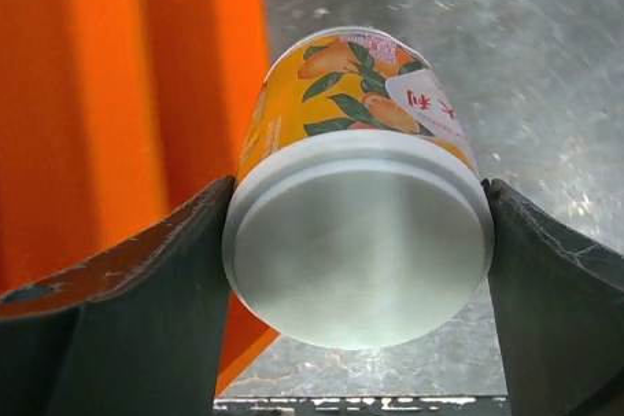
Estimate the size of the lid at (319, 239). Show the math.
True span ~ 6.3 cm
Endpoints: (224, 239), (491, 239)
Span in pixels = 491 - 224 = 267 px
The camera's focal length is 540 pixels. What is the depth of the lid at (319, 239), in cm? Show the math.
Distance = focal length * true span / span in pixels = 540 * 6.3 / 267 = 12.7 cm
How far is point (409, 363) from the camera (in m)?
0.474
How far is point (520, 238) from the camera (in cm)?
11.0
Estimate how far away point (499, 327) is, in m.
0.128
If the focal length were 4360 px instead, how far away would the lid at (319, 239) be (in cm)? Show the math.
Distance = focal length * true span / span in pixels = 4360 * 6.3 / 267 = 102.9 cm
